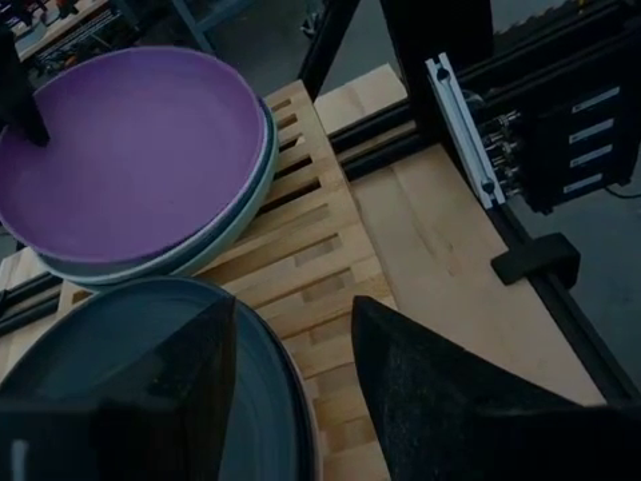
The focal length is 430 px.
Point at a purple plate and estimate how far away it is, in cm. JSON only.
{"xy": [103, 198], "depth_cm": 31.3}
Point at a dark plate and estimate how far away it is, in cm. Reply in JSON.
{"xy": [127, 319], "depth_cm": 24.4}
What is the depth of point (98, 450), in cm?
3.5
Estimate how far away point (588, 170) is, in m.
0.53
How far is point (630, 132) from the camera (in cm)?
48.7
